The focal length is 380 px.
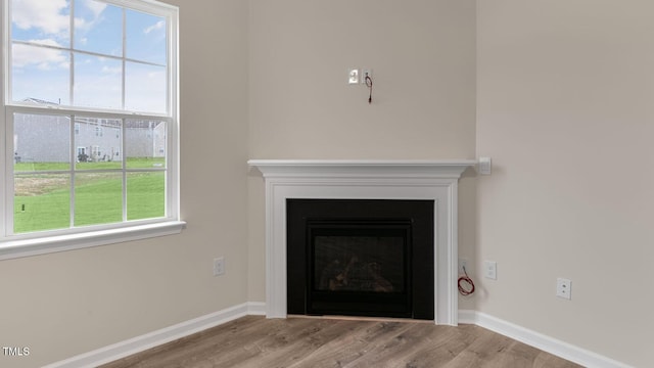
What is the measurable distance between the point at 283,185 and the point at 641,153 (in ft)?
6.96

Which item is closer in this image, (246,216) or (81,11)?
(81,11)

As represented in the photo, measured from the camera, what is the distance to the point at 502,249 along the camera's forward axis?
2582mm

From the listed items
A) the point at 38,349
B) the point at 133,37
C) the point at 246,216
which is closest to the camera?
the point at 38,349

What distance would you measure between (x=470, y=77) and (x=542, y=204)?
3.26 ft

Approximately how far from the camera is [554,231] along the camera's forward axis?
232 centimetres

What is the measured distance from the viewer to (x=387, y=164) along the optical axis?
2613 mm

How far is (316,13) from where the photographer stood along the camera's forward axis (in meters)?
2.77

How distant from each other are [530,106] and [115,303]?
2805mm

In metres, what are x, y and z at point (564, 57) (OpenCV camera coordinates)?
(1.41, -0.75, 2.24)

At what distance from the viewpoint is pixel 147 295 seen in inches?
93.4

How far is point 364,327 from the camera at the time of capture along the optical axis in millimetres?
2637

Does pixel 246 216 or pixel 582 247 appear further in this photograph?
pixel 246 216

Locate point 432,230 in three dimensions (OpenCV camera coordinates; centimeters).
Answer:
(76, 33, 272)

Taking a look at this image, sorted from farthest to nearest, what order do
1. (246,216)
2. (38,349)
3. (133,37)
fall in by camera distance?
(246,216), (133,37), (38,349)

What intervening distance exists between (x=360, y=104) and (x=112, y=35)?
1.63m

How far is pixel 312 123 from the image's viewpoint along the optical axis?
9.18ft

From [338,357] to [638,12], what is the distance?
2.46 metres

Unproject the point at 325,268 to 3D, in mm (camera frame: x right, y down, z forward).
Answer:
(-12, 640, 2875)

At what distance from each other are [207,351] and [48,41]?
1973 mm

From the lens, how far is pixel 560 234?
2.29 metres

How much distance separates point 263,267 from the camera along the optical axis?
9.41 feet
